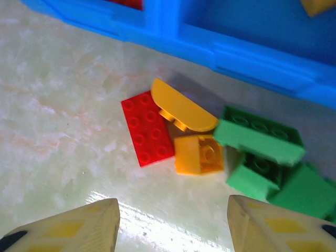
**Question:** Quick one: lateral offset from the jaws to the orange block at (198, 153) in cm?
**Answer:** 2.1 cm right.

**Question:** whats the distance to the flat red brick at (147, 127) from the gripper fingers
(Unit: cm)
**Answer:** About 9.5 cm.

